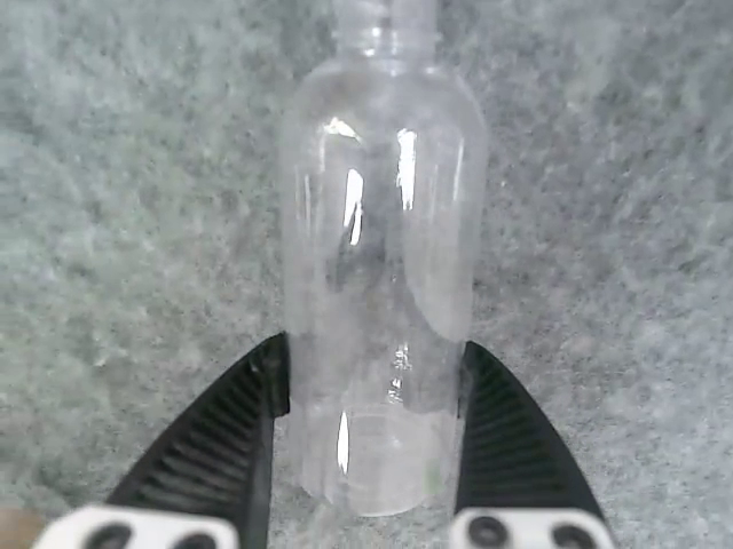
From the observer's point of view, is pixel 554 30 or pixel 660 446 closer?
pixel 554 30

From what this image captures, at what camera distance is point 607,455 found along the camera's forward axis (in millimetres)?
163

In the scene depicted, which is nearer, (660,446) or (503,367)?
(503,367)

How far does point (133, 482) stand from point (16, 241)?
0.278 feet

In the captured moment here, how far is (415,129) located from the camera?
0.364 feet

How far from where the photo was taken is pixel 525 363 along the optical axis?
0.15 meters

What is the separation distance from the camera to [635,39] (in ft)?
0.39

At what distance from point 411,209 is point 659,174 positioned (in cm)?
6.6

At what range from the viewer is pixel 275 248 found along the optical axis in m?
0.14

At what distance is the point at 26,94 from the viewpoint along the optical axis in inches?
4.76

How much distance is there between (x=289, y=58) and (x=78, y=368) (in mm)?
104

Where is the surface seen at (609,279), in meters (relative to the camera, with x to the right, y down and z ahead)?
(0.063, 0.001, 0.141)

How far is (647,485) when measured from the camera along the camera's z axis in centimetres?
16.8

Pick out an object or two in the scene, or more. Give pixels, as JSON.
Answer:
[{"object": "clear capless bottle", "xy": [383, 228]}]

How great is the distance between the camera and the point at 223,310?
141 mm

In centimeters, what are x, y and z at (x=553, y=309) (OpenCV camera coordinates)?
(4.9, 0.9, 14.4)
